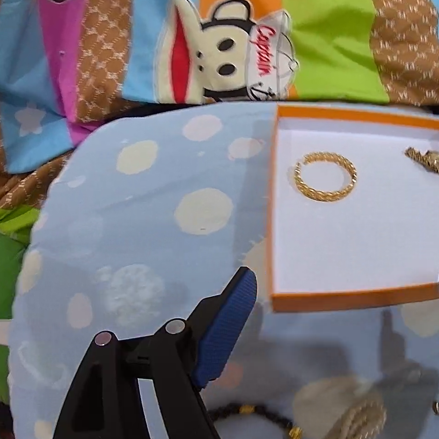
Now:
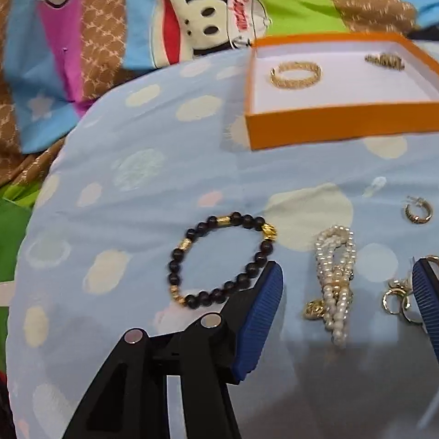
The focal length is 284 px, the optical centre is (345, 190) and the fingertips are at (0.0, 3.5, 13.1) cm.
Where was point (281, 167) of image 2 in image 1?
[308, 344]
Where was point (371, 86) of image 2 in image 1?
[410, 201]
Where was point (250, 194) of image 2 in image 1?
[275, 376]
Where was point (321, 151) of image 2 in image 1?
[353, 324]
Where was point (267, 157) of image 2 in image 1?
[291, 323]
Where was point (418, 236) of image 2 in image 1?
[438, 429]
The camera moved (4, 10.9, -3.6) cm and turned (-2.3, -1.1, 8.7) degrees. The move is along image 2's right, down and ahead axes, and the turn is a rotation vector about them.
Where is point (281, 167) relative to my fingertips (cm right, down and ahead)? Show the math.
In image 1: (308, 344)
Lens distortion: too large to triangulate
Estimated depth ≈ 20.0 cm
Right of the camera = (x - centre x) × depth / focal length = (281 - 345) × 20.0 / 284 = -4.5 cm
Down from the camera = (y - centre y) × depth / focal length = (167 - 190) × 20.0 / 284 = -1.6 cm
From the fingertips = (right, down, depth) - fingertips = (-4.5, -1.6, 20.0) - (0.0, 3.5, 13.1) = (-4.5, -5.1, 6.9) cm
Between the fingers? no
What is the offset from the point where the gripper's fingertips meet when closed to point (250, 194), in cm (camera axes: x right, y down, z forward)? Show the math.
In image 1: (275, 376)
Lens distortion: too large to triangulate
Estimated depth ≈ 18.1 cm
Right of the camera ≈ -6.3 cm
Down from the camera ≈ 0.3 cm
From the fingertips = (right, down, depth) - fingertips = (-6.3, 0.3, 18.1) - (0.0, 3.5, 13.1) = (-6.3, -3.2, 5.0) cm
Between the fingers? no
